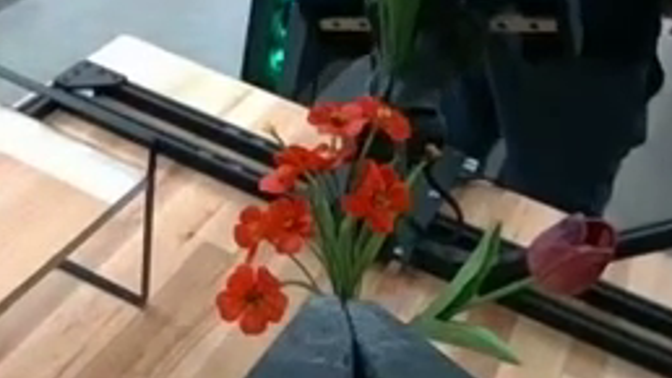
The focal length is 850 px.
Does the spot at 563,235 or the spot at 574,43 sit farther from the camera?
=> The spot at 574,43.
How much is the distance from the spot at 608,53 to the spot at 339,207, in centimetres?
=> Around 88.5 cm.
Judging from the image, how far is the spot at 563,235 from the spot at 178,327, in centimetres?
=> Around 39.5 cm.
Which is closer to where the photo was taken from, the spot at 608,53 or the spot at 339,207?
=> The spot at 339,207.
